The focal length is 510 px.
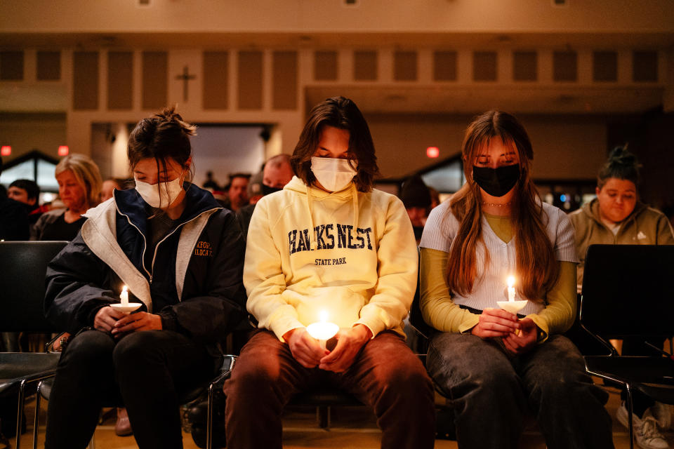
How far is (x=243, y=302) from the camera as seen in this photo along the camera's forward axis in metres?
2.13

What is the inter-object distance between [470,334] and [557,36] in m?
8.36

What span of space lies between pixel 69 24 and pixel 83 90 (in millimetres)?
1230

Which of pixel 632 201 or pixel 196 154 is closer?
pixel 632 201

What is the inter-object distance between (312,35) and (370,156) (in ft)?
23.9

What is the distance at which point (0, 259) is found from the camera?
7.84 feet

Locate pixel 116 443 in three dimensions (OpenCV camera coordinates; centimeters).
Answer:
(-113, 112, 263)

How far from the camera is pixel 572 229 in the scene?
7.20 feet

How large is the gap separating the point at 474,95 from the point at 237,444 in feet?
31.1

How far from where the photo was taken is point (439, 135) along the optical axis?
38.8 feet

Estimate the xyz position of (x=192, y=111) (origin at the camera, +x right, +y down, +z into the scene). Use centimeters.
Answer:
(-267, -208, 946)

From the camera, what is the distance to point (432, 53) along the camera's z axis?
9312mm

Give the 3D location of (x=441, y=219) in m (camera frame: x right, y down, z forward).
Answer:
(0.45, -0.02, 2.20)

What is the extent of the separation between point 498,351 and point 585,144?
1156 centimetres

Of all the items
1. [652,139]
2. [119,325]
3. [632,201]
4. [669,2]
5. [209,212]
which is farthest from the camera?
[652,139]

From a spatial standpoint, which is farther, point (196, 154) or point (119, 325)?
point (196, 154)

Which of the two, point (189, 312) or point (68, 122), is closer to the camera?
point (189, 312)

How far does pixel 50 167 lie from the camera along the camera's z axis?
9617 millimetres

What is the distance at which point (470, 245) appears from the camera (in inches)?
81.7

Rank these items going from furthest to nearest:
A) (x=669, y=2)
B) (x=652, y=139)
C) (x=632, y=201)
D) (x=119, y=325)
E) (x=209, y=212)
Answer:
(x=652, y=139) > (x=669, y=2) > (x=632, y=201) > (x=209, y=212) > (x=119, y=325)

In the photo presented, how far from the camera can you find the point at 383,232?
2109 mm

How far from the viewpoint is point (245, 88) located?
9.47 metres

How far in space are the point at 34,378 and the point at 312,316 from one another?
111 cm
